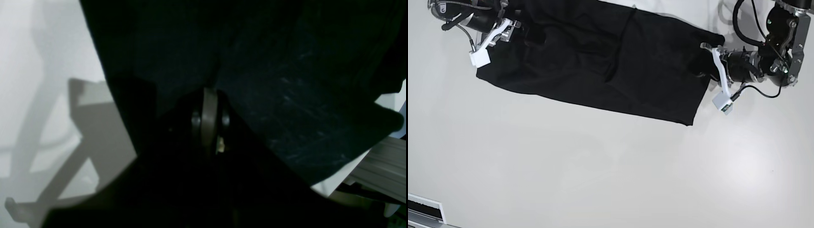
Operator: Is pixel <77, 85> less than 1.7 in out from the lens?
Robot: no
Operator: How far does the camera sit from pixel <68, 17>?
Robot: approx. 3.6 in
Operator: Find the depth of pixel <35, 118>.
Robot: approx. 3.9 in
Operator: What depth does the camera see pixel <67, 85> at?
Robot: approx. 4.0 in
